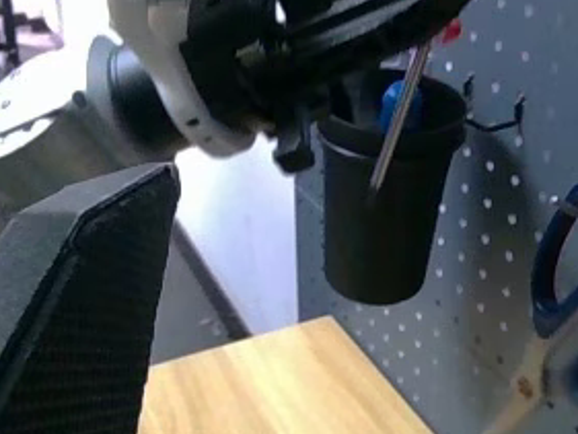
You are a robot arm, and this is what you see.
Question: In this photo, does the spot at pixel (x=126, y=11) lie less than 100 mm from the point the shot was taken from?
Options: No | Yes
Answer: No

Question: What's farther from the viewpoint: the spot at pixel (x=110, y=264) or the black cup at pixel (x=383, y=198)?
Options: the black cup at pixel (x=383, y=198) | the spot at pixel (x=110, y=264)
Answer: the black cup at pixel (x=383, y=198)

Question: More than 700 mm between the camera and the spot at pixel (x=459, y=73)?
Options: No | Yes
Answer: No

